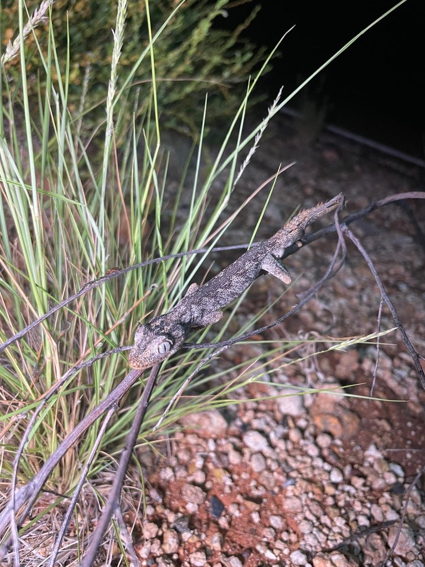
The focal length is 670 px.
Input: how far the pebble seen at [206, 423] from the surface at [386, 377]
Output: 13.6 cm
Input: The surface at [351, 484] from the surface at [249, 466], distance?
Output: 6.2 cm
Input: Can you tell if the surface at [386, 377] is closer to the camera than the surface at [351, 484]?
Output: No
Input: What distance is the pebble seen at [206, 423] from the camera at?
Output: 42.9 cm
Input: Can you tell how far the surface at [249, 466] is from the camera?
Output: 41.0 cm
